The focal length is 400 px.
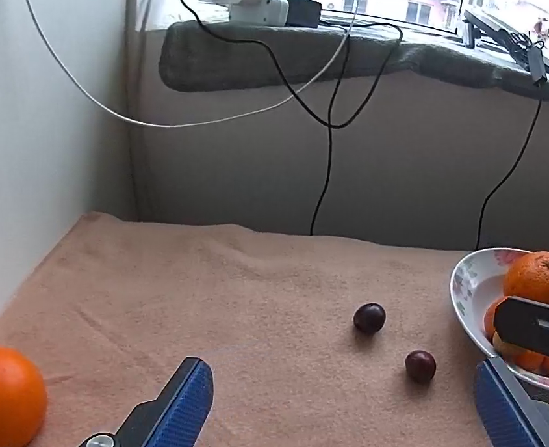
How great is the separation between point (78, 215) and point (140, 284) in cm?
14.3

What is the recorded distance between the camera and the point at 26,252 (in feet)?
1.029

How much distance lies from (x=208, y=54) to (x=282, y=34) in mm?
91

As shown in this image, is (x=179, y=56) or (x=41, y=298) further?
(x=179, y=56)

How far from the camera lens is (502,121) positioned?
0.451 meters

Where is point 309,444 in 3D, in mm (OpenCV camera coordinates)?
(17, 130, 211)

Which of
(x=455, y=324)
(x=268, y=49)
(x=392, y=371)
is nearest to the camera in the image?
(x=392, y=371)

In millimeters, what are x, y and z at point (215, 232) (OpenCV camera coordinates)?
(-59, 9, 397)

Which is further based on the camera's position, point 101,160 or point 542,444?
point 101,160

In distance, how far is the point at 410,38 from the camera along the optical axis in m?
0.454

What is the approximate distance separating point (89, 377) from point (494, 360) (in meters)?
0.253

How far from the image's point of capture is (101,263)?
13.76 inches

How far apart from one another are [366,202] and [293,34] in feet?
0.775

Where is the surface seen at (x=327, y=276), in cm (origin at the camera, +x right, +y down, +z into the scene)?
(4.6, 4.6, 34.5)

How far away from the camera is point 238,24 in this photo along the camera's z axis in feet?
1.470

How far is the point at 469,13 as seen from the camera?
698 mm

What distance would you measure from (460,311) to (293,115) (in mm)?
311

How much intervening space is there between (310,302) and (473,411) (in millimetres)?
152

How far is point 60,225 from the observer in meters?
0.371

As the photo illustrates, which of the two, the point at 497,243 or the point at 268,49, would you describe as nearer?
the point at 268,49

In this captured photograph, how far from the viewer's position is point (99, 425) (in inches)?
8.37

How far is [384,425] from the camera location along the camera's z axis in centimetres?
22.1

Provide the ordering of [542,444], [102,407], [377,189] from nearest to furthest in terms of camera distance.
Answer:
[542,444], [102,407], [377,189]
